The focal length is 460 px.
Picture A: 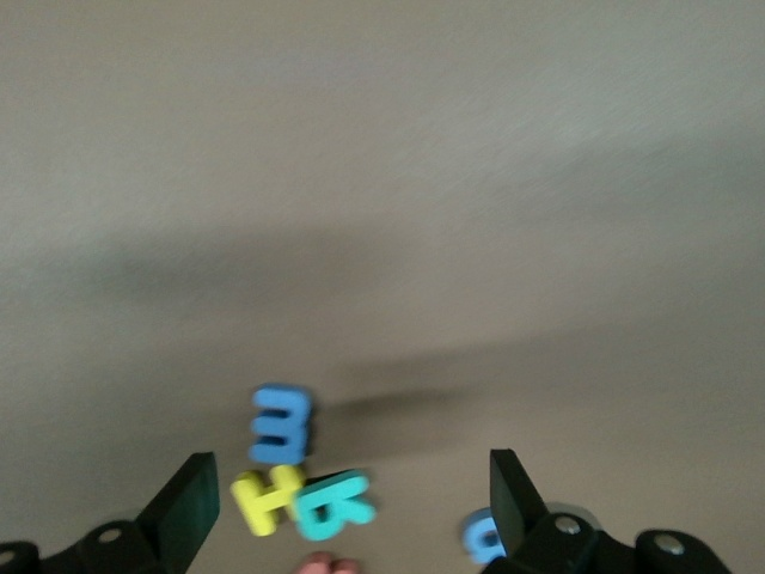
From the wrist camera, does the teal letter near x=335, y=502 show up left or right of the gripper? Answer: left
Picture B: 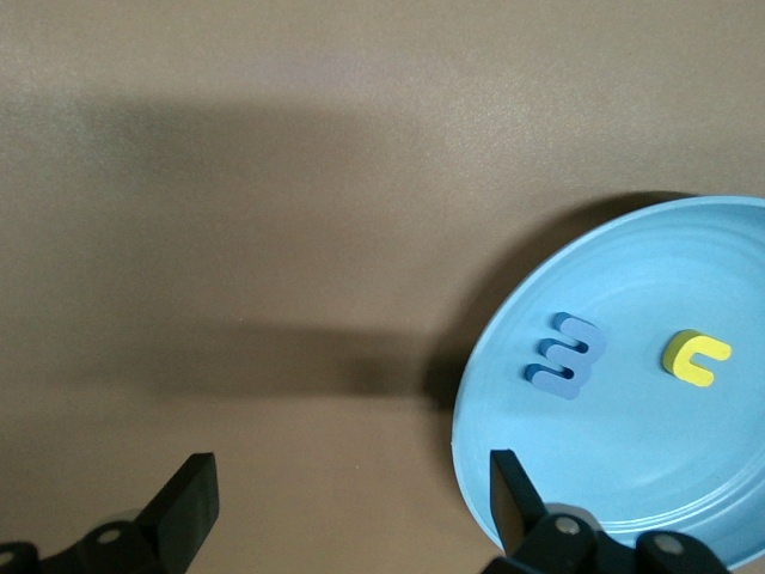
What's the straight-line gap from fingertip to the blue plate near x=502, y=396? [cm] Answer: 8.4
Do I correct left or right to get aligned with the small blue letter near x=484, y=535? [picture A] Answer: right
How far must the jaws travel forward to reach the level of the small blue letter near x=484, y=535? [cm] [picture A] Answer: 6.0
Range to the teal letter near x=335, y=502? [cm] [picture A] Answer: 22.0
